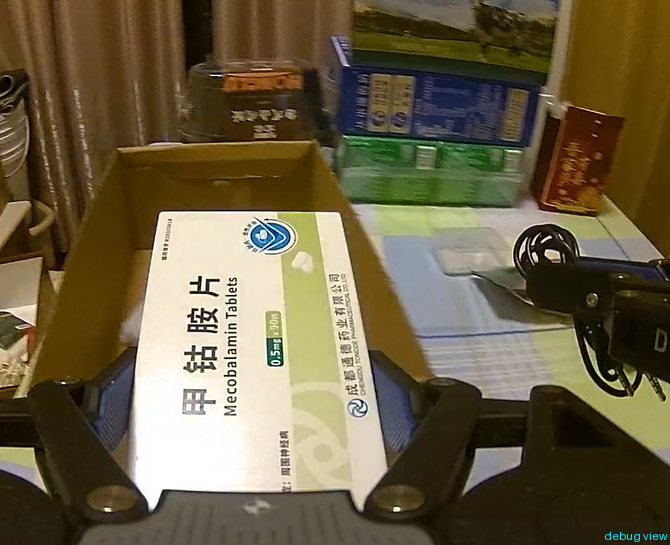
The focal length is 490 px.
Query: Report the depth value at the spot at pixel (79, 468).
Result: Maybe 0.063 m.
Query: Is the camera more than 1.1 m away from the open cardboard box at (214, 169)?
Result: no
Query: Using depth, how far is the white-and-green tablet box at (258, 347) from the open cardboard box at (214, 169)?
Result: I get 0.384 m.
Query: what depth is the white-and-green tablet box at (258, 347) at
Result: Its depth is about 0.139 m.
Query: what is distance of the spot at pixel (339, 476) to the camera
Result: It's roughly 0.119 m from the lens.
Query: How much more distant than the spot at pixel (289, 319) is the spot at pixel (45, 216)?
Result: Looks like 1.341 m.
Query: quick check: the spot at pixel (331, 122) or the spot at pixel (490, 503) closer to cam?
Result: It looks like the spot at pixel (490, 503) is nearer.
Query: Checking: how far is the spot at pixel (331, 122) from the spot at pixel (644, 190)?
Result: It comes to 0.798 m.
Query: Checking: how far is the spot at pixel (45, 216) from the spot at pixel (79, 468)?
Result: Approximately 1.737 m.
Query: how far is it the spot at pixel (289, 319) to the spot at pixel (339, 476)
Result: Best guess: 0.051 m.
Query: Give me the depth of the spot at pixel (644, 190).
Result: Estimated at 0.956 m.
